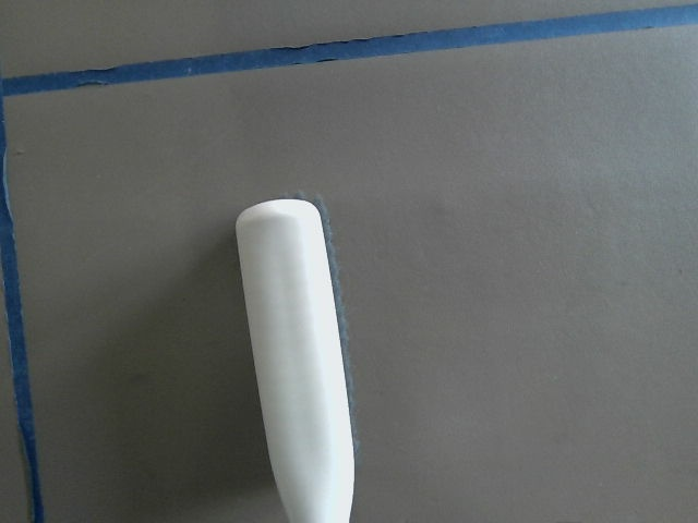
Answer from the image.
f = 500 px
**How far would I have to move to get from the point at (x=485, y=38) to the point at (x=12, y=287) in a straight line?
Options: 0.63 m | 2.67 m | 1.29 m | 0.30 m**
0.30 m

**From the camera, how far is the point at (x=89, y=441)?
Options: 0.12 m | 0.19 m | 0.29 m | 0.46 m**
0.29 m

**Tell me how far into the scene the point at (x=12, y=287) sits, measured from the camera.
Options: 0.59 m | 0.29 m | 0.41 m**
0.29 m

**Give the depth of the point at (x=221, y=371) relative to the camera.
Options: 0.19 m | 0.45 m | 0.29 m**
0.29 m

